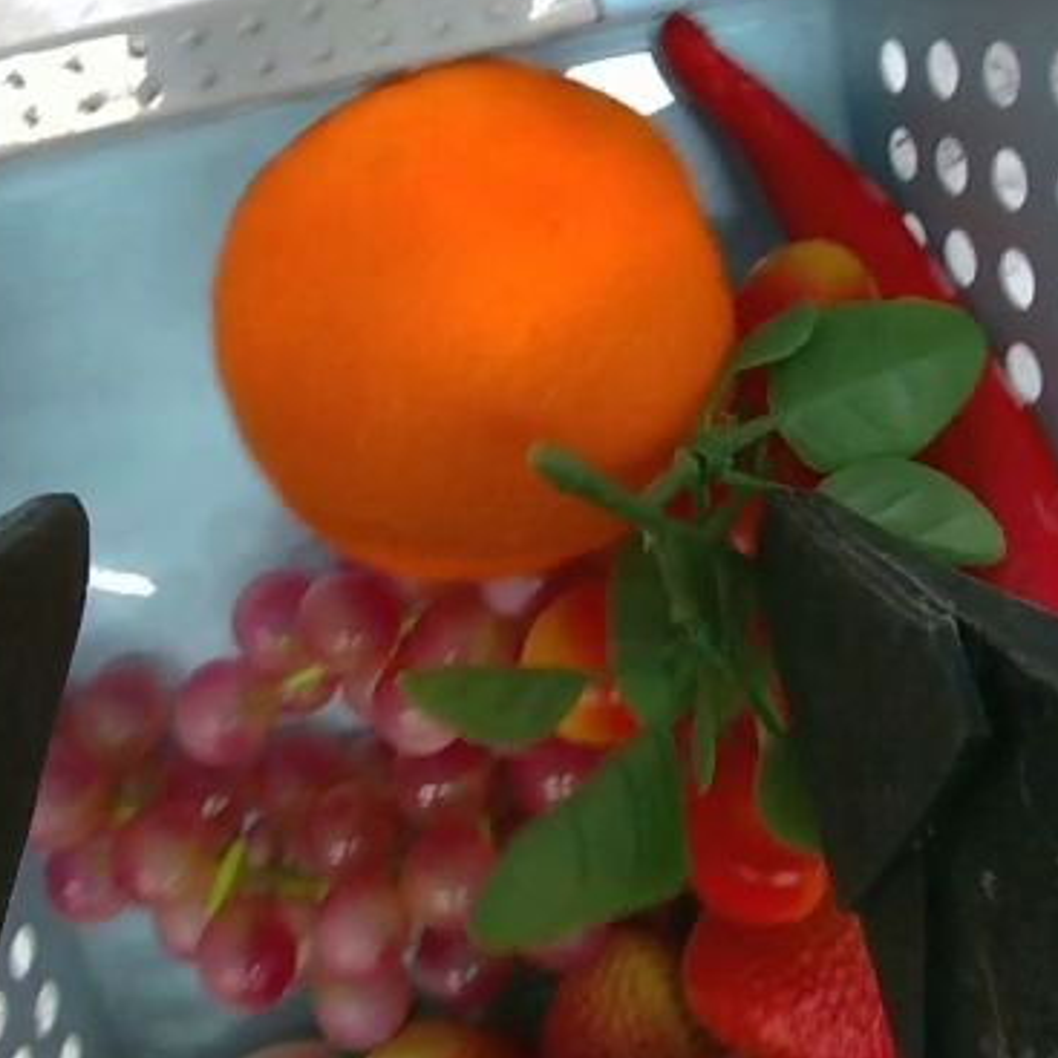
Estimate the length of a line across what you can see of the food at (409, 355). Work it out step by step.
True size ≈ 6.6 cm
Endpoints: (247, 437), (701, 210)
Size in the image = √((701 − 247)² + (437 − 210)²) = 508 px
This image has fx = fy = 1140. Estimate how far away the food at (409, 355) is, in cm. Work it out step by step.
Depth = focal length × true size ÷ size in the image = 1140 × 6.6 ÷ 508 = 14.8 cm
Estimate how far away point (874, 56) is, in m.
0.190
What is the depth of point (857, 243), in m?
0.180
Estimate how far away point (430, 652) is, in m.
0.195
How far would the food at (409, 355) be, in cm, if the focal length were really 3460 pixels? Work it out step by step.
Depth = focal length × true size ÷ size in the image = 3460 × 6.6 ÷ 508 = 45.0 cm
